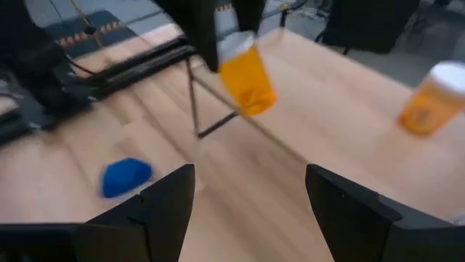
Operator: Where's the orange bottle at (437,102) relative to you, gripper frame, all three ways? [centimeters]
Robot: Head 19.1 centimetres to the right, 0.3 centimetres up and 12.9 centimetres forward.
